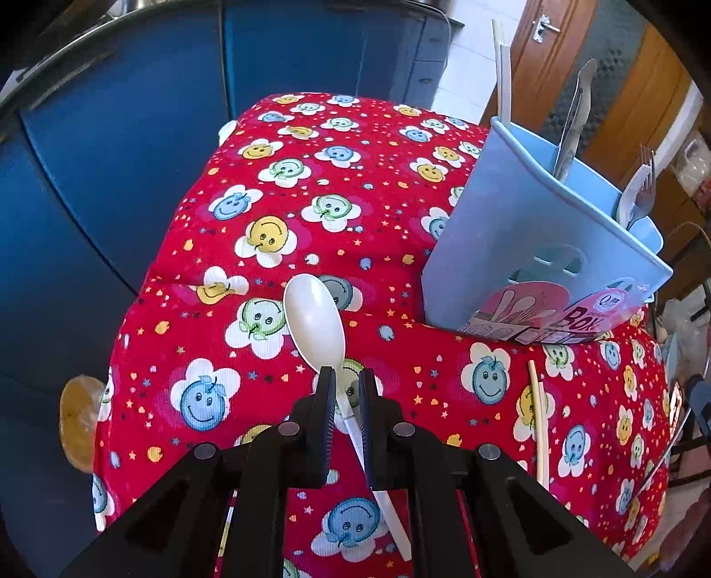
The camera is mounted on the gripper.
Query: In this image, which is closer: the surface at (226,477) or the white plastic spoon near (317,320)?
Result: surface at (226,477)
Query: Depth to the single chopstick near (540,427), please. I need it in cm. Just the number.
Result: 12.9
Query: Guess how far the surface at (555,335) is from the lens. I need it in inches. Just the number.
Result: 6.0
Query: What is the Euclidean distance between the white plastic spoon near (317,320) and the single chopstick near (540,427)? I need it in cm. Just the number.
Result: 15.3
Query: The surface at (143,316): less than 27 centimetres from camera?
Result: Yes.
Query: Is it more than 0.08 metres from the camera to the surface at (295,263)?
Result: Yes.
